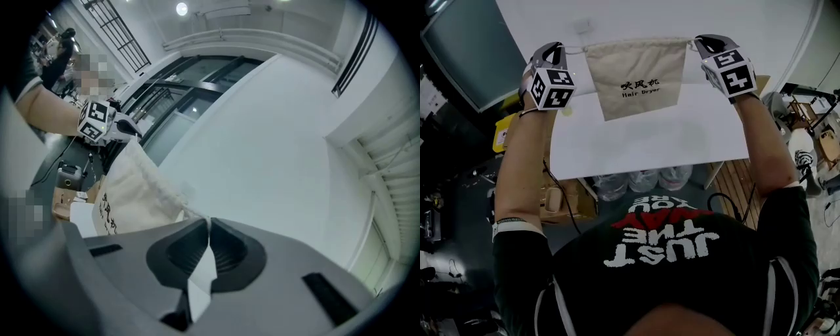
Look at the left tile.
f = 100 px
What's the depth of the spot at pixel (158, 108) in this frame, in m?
1.768 m.
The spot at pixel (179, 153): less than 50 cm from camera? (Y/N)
N.
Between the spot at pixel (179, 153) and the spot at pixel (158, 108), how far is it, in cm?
167.7 cm.
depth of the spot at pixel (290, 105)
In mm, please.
786 mm.
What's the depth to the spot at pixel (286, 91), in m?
0.847 m.
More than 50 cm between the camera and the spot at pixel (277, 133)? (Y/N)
Y.
